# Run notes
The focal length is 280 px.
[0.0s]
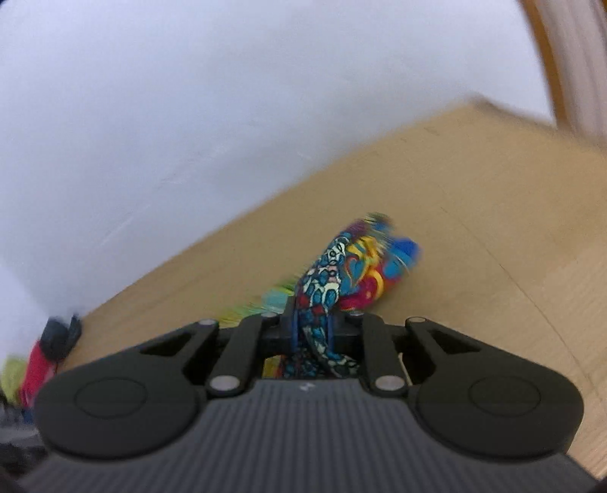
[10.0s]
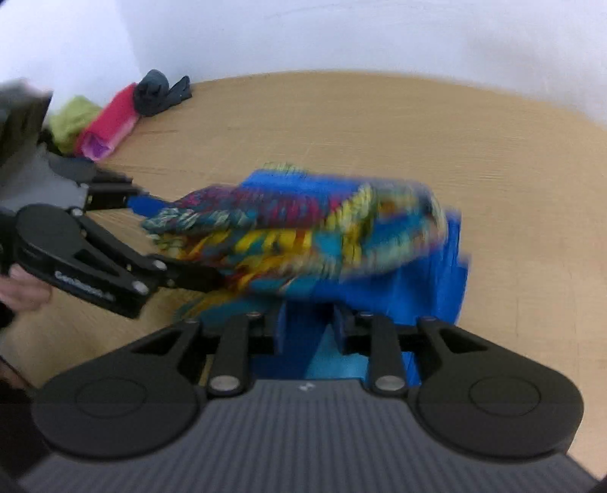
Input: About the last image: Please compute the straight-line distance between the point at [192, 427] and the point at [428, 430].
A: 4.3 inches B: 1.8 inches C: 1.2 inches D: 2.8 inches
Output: B: 1.8 inches
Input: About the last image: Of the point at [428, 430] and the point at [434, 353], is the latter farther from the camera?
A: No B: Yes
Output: B: Yes
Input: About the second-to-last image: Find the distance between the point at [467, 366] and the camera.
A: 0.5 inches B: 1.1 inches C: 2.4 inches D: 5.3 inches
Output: C: 2.4 inches
